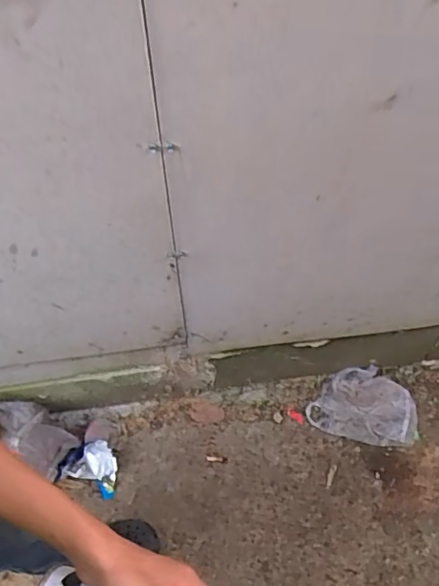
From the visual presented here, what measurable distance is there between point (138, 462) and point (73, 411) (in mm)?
208

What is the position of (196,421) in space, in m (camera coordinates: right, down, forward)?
(-0.060, 0.329, 1.381)

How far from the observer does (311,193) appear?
0.82 m

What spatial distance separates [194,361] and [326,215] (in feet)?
1.70

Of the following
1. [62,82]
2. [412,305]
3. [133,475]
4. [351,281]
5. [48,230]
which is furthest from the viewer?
[133,475]

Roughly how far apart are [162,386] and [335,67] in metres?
0.86

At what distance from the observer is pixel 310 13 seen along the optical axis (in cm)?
60.3

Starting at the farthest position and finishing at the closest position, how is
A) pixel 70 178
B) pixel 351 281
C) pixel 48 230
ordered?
pixel 351 281
pixel 48 230
pixel 70 178

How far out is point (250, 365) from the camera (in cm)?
129.3

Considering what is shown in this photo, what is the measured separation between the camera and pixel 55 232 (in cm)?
80.6

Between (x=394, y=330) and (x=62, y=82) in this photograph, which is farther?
(x=394, y=330)

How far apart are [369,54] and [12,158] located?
433 mm

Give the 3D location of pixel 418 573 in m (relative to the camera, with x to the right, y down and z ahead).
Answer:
(0.457, 0.642, 1.188)

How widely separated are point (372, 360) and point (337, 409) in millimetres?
155

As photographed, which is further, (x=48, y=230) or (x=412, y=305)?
(x=412, y=305)

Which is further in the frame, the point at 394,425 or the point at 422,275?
the point at 394,425

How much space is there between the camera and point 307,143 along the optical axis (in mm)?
752

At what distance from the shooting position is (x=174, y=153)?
0.72 m

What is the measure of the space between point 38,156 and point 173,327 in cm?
47.0

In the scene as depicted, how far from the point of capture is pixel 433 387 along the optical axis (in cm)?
141.0

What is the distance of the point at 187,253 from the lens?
2.931 ft

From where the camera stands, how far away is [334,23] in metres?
0.61

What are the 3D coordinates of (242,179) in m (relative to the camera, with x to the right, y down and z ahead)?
(0.031, -0.151, 0.769)
